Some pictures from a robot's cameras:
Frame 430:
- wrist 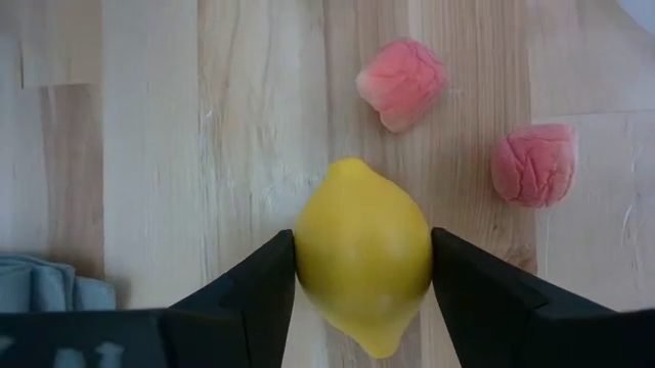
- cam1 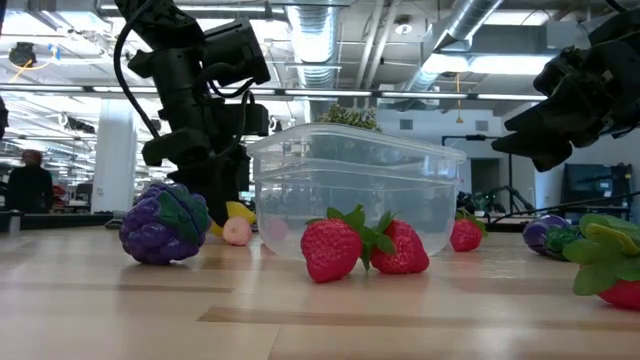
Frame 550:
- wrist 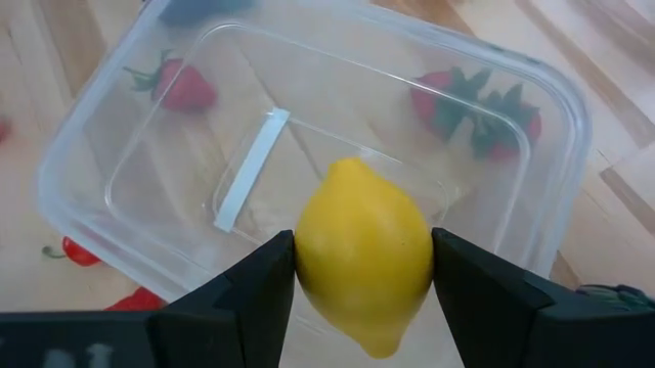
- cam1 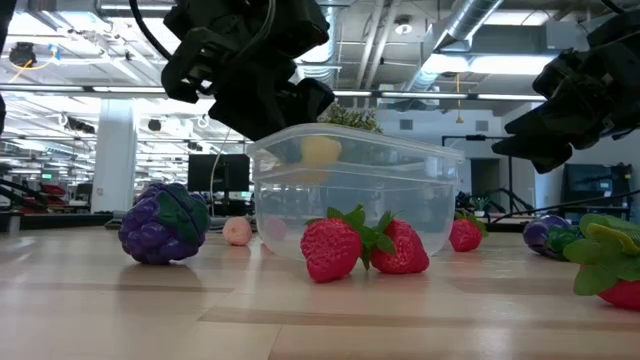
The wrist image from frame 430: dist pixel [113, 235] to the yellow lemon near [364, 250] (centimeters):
11.5
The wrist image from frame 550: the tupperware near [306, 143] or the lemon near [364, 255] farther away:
tupperware
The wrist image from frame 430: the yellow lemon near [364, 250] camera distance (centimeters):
8.9
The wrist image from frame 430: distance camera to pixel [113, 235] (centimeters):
14.1
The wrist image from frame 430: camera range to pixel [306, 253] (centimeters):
9.6
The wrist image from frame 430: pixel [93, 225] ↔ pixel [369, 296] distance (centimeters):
12.5
